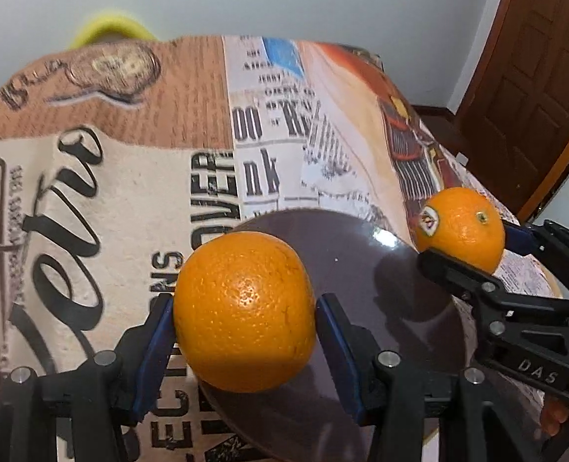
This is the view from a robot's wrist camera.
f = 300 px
more distant of the surface at (314, 102) / the surface at (356, 457) = surface at (314, 102)
d(the surface at (314, 102), the surface at (257, 437)) (mm) = 348
the surface at (237, 190) camera depth (mm) = 266
the surface at (43, 173) observed depth (mm) = 196
depth offset the surface at (315, 248) relative to the surface at (257, 437) (mm) = 106
distance camera to the surface at (40, 49) (mm) = 666
